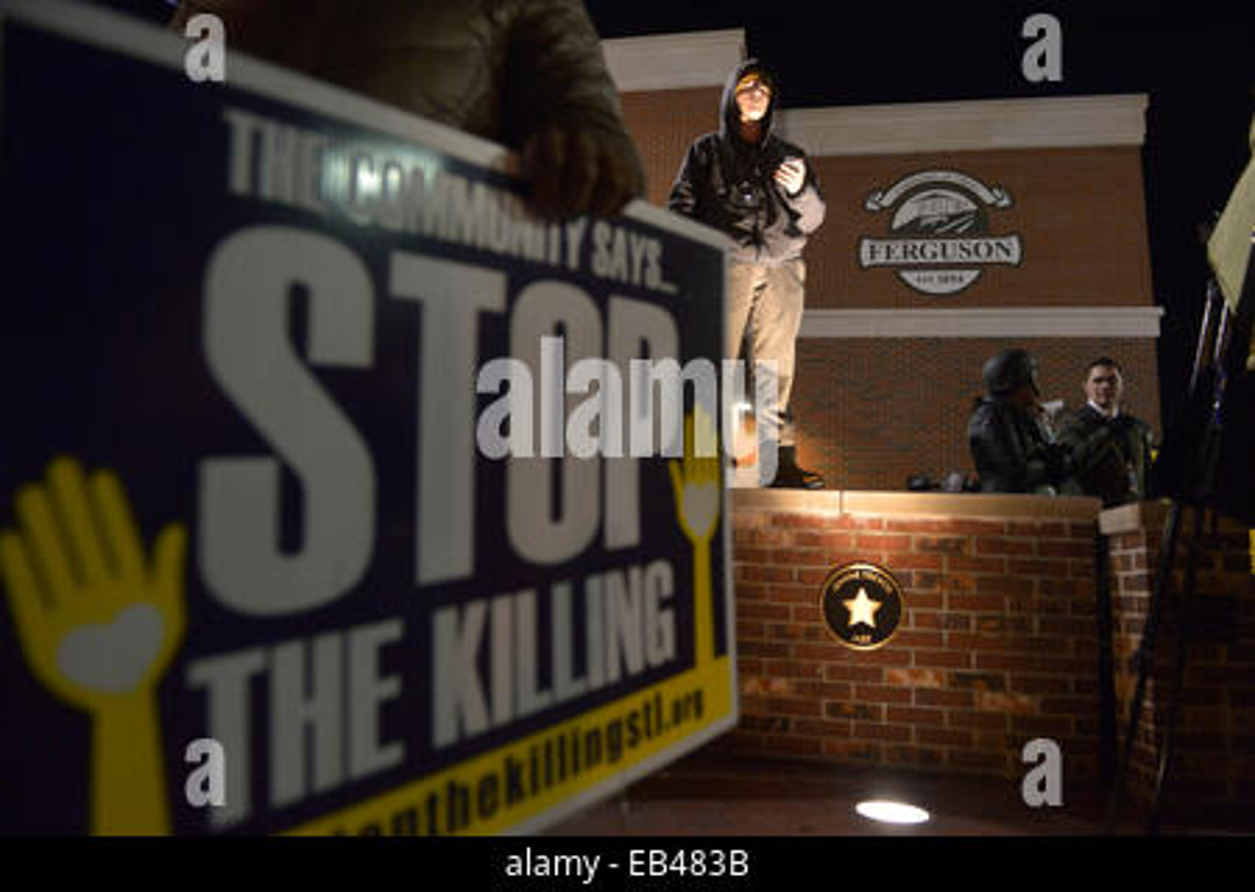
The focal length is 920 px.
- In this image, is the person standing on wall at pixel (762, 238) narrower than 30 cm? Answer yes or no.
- no
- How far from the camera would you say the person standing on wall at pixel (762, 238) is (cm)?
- approx. 349.5 cm
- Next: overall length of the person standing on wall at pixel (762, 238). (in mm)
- approx. 1588 mm
